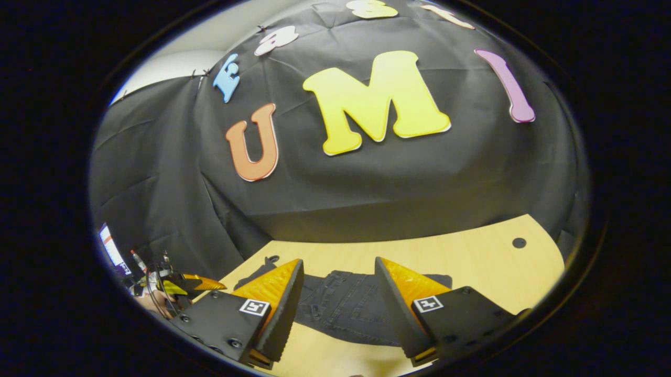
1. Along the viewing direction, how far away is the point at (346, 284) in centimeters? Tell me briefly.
Close to 37.2 centimeters.
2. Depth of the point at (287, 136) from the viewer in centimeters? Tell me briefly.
Approximately 53.7 centimeters.
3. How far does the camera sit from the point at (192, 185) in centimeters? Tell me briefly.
77.2 centimeters, roughly.
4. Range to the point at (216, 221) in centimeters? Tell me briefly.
Approximately 80.9 centimeters.
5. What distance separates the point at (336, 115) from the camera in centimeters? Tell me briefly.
44.1 centimeters from the camera.
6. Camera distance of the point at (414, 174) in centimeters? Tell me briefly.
Close to 41.9 centimeters.
